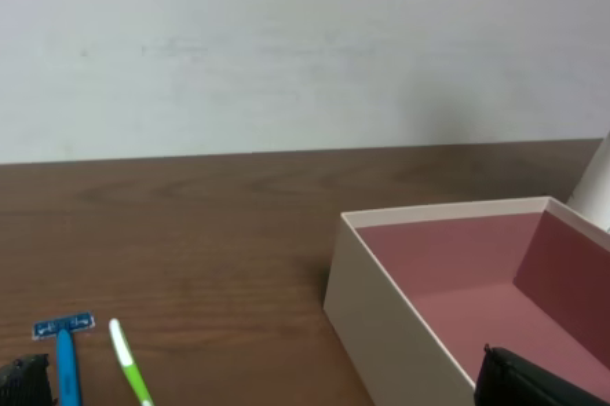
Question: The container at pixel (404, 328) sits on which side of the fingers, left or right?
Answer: The answer is right.

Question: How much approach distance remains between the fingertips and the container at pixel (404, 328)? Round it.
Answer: Around 13 cm to go.

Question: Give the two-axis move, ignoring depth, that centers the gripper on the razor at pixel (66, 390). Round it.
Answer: That's 11 cm left and 14 cm down.

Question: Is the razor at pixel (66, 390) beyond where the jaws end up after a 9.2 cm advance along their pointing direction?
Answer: yes

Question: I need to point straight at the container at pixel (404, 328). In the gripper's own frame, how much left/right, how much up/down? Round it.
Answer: Shift 8 cm right and 9 cm down.

